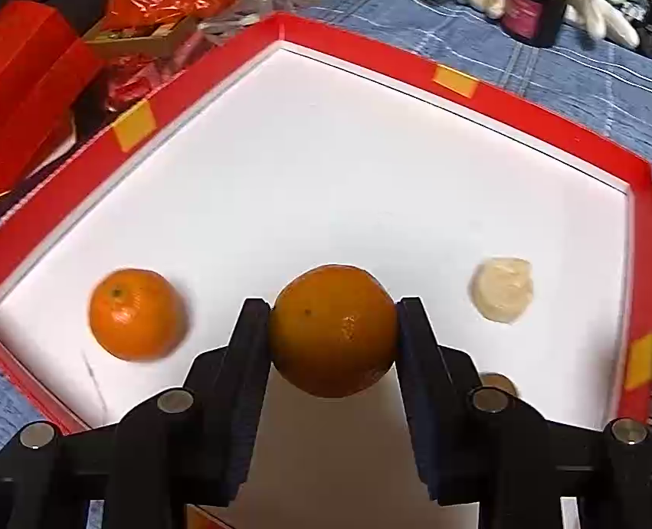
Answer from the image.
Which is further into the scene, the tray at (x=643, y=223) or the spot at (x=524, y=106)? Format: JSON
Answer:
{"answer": "spot at (x=524, y=106)"}
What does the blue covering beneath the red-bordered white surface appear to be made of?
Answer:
It appears to be made of woven fabric.
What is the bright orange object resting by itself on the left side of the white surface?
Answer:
It is a citrus fruit that resembles a mandarin.
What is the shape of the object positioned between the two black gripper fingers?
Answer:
Round, like a ball
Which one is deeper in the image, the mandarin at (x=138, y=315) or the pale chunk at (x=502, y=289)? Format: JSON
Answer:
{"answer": "pale chunk"}
